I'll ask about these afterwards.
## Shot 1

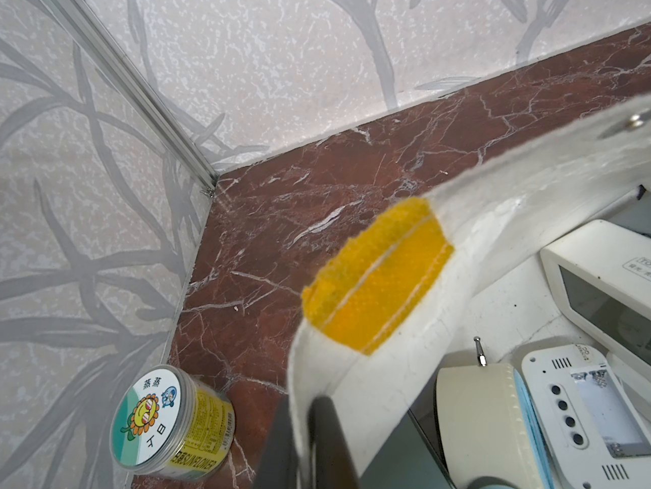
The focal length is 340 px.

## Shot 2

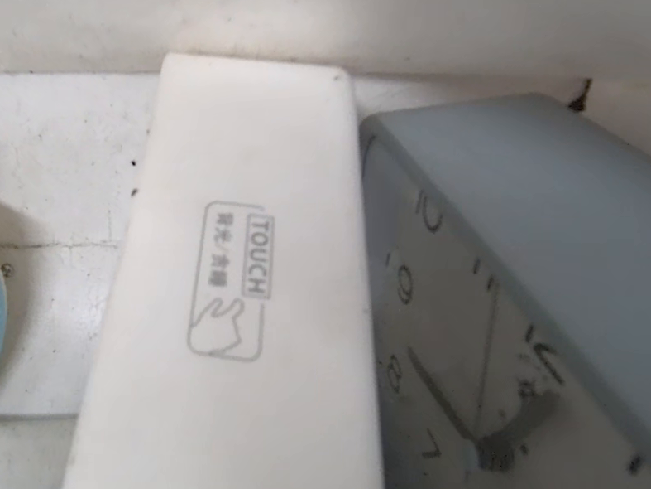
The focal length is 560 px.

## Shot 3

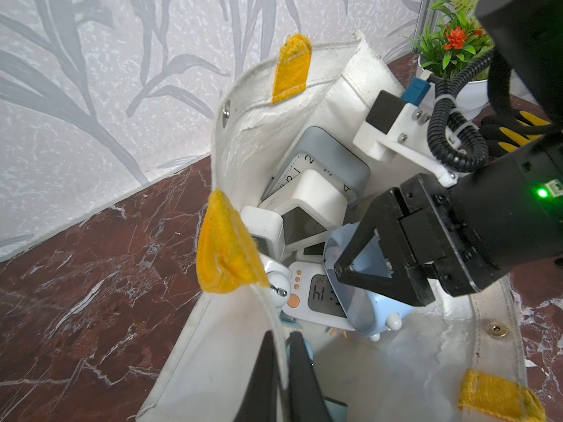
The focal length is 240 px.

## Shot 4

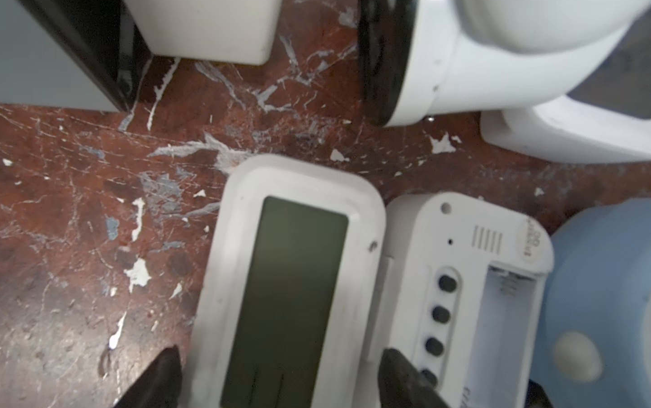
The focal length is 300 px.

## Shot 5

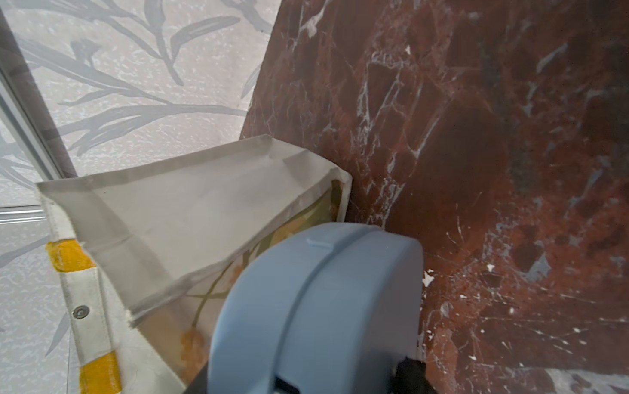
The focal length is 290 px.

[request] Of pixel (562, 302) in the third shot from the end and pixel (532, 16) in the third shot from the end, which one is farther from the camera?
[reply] Pixel (562, 302) in the third shot from the end is the farther one.
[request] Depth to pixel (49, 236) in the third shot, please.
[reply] Approximately 49.4cm.
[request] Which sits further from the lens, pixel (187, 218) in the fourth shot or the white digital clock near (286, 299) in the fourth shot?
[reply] Pixel (187, 218) in the fourth shot, it's more distant.
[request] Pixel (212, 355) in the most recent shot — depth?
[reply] Estimated at 7.3cm.
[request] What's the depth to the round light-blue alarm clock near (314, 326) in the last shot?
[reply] 6.7cm, roughly.
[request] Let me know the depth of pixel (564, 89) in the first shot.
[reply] Estimated at 45.2cm.
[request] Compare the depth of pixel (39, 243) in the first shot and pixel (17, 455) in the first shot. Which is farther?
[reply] That would be pixel (39, 243) in the first shot.
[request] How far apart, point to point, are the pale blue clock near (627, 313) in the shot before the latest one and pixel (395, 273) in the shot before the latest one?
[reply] About 6.7cm apart.
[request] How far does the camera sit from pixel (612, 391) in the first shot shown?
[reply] Somewhere near 24.0cm.
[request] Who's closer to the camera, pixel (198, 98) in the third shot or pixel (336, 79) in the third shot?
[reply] Pixel (336, 79) in the third shot.
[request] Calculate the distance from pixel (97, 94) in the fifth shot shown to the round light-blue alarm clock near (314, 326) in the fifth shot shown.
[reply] It comes to 63.1cm.
